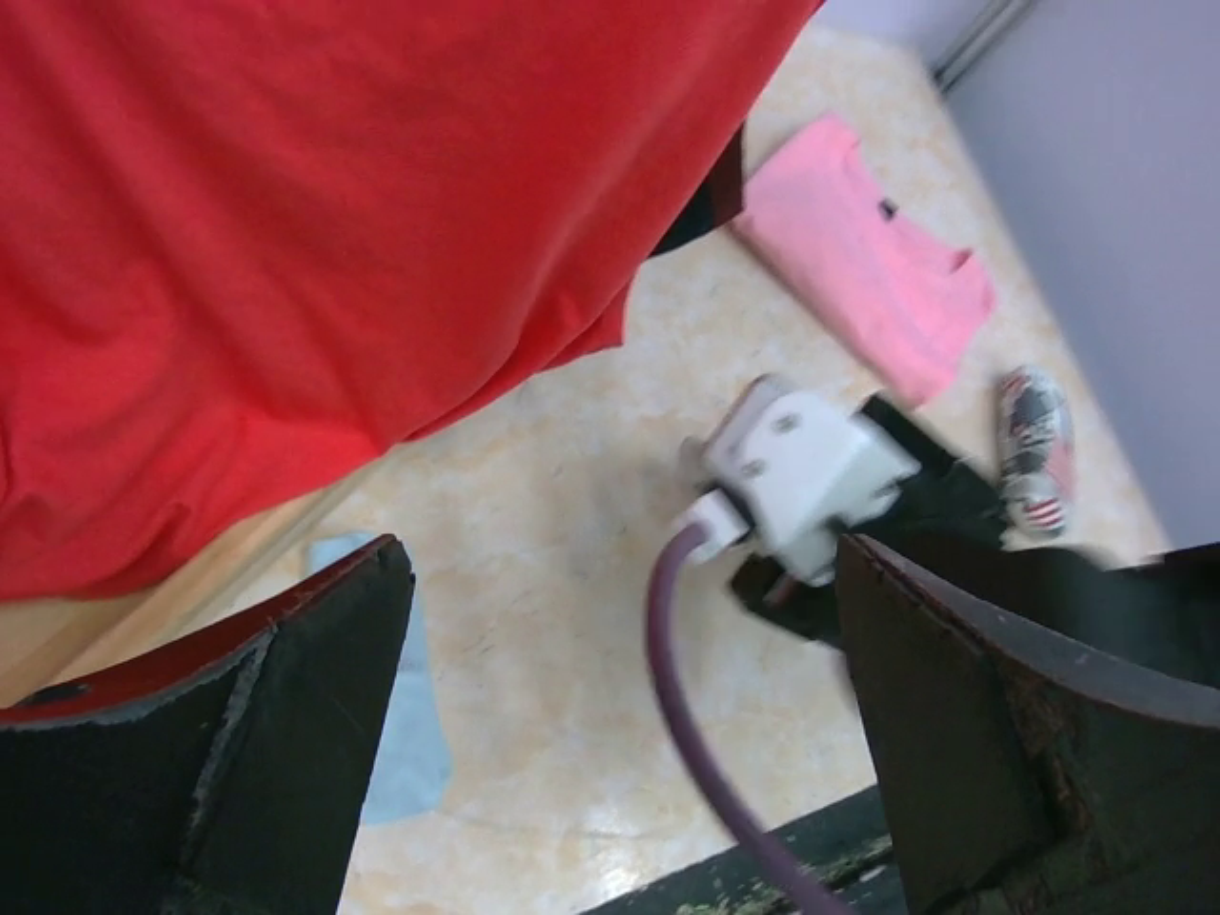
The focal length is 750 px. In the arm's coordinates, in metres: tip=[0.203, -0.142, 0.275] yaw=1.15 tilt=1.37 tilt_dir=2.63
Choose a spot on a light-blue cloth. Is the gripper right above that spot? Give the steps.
Light-blue cloth: pixel (412, 763)
Where the gripper would land: (412, 726)
Offset right in the picture ≈ 0.002 m
Offset up in the picture ≈ -0.017 m
Picture right, in the arm's axes = (cos(yaw), sin(yaw)) = (cos(1.15), sin(1.15)) = (0.408, 0.913)
Picture up, in the arm's axes = (-sin(yaw), cos(yaw)) = (-0.913, 0.408)
Move = offset right * picture right + offset up * picture up = 0.002 * (0.408, 0.913) + (-0.017) * (-0.913, 0.408) = (0.016, -0.005) m
Target = tip + move = (0.203, -0.142) + (0.016, -0.005) = (0.219, -0.147) m
Distance to move = sqrt(0.016^2 + (-0.005)^2) = 0.017 m
Lined up (within 0.02 m)? 0.017 < 0.02, so yes
